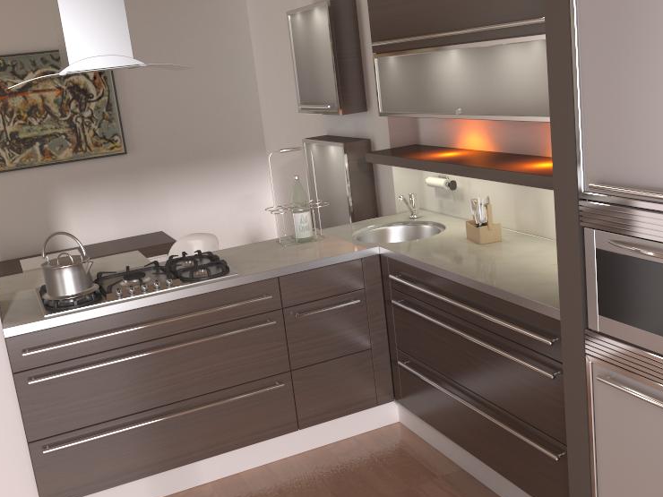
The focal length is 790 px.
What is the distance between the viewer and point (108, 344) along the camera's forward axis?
3147 mm

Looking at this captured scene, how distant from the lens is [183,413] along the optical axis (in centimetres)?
329

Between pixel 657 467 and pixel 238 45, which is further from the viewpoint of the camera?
pixel 238 45

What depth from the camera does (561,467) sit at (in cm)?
263

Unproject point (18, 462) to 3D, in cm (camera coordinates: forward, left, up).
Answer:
(316, 124, -85)

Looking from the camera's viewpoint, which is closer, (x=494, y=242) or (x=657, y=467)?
(x=657, y=467)

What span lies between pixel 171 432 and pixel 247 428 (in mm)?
333

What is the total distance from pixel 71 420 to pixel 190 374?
0.49 meters

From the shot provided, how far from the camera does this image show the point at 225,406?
3393mm

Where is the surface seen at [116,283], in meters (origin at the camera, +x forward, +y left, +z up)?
(3.29, 0.88, -0.14)

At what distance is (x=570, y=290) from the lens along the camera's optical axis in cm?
235

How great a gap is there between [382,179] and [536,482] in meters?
2.00

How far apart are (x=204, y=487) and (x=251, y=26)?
388cm

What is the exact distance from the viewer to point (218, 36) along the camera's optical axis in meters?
6.13

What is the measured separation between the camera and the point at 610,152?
2093 millimetres

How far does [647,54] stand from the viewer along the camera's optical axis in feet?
6.28

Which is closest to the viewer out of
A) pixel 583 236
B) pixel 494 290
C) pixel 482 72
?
pixel 583 236

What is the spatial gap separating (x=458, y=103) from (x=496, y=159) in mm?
301

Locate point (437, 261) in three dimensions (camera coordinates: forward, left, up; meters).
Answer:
(3.21, -0.43, -0.05)

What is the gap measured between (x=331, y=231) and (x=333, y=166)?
0.61 m

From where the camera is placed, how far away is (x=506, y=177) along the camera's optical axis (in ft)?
9.93

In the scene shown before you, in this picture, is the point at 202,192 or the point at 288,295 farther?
the point at 202,192

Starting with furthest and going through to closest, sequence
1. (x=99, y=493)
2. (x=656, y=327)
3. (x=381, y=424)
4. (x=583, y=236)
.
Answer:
(x=381, y=424)
(x=99, y=493)
(x=583, y=236)
(x=656, y=327)
